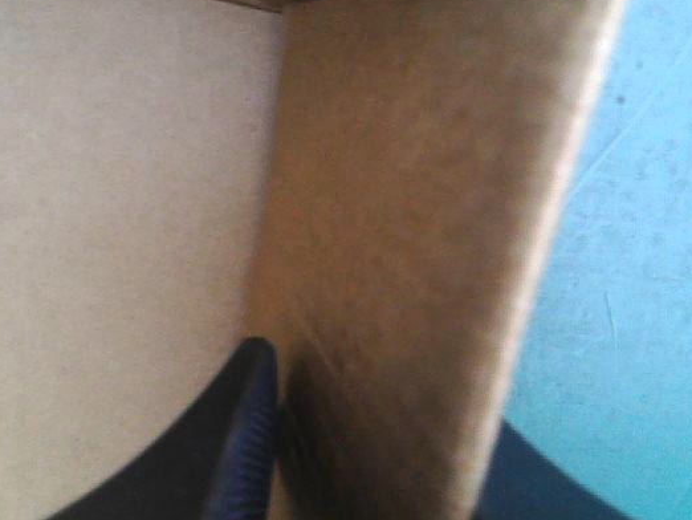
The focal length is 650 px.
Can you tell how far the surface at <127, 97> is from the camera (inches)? 6.4 in
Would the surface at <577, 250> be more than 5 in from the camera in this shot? yes
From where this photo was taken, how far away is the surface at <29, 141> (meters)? 0.165 m
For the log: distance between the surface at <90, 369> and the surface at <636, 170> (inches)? 6.0 in
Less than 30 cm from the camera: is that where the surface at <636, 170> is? yes
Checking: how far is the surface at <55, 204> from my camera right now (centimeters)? 16.8 cm
